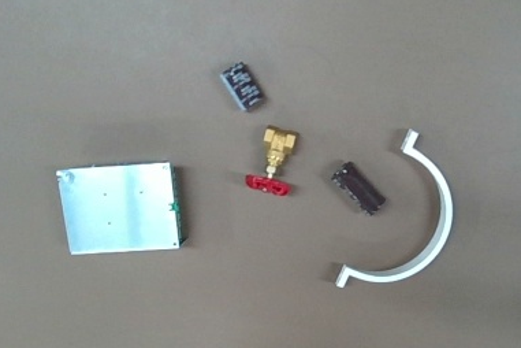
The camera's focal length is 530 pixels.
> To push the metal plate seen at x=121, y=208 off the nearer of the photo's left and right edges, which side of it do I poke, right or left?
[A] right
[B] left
A
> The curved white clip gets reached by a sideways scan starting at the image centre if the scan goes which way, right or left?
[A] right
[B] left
A
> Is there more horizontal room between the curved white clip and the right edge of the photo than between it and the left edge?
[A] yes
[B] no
B
